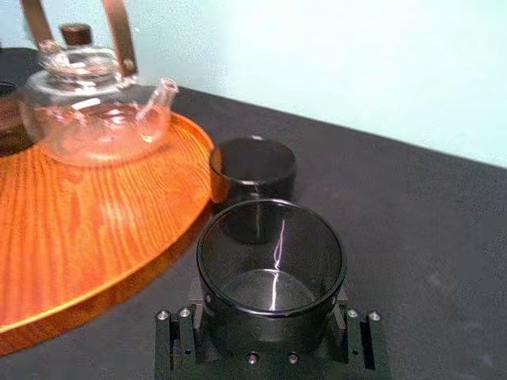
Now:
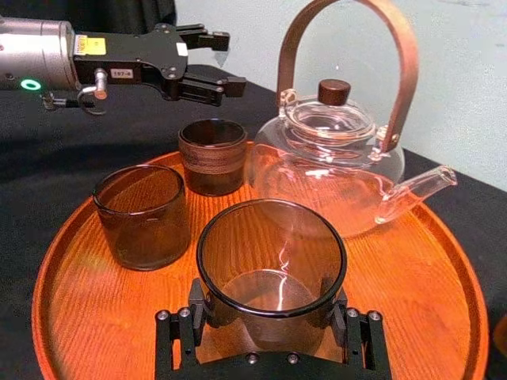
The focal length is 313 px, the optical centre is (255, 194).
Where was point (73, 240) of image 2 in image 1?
out of view
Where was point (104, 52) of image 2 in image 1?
out of view
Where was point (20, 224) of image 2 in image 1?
out of view
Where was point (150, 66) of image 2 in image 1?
out of view
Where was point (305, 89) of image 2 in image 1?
hidden
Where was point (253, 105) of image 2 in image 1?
hidden
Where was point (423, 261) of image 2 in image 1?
[190, 165]
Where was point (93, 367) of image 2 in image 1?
out of view
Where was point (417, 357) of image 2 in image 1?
[163, 223]
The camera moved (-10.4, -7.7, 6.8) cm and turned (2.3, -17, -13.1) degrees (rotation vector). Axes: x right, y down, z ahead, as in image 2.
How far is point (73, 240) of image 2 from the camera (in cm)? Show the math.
In image 1: out of view, so can't triangulate
Depth by eye ~ 26.5 cm
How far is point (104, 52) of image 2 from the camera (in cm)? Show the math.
In image 1: out of view, so can't triangulate
Depth by eye ~ 27.2 cm
